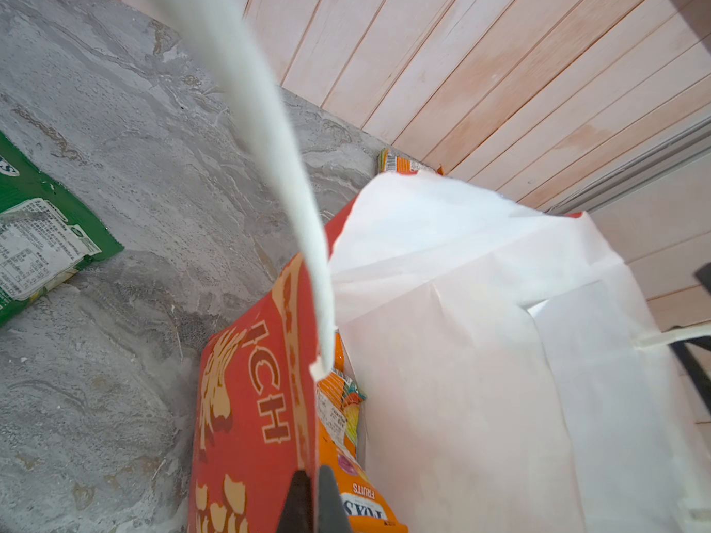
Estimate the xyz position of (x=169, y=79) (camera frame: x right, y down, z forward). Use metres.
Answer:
(-0.225, -0.209, 0.405)

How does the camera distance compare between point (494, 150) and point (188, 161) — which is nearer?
point (188, 161)

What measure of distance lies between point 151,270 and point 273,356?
0.795ft

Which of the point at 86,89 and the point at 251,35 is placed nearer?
the point at 86,89

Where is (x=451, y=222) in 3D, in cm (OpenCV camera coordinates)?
(4.7, -2.0, 18.5)

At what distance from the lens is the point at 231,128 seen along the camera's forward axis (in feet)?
1.41

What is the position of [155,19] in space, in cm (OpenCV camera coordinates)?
(-25.4, -29.2, 43.0)

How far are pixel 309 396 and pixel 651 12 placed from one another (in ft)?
2.16

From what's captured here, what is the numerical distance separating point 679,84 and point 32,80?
84.6cm

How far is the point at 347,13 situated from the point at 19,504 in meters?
0.56

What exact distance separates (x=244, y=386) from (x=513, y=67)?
58.2 centimetres

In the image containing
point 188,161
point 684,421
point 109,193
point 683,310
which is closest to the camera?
point 684,421

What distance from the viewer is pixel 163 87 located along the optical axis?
1.296 feet

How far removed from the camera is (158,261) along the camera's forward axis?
0.31 metres

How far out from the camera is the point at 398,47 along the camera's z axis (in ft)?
1.65

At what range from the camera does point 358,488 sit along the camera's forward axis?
21.7 cm

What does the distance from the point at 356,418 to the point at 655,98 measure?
26.12 inches

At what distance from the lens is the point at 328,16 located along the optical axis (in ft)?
1.51

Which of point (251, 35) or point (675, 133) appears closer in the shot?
point (251, 35)

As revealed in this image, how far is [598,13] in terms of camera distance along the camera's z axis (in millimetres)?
505

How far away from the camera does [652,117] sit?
2.121 ft

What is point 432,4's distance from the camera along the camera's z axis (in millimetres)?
468

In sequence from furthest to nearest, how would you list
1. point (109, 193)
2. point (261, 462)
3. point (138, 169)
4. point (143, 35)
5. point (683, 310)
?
point (683, 310) → point (143, 35) → point (138, 169) → point (109, 193) → point (261, 462)
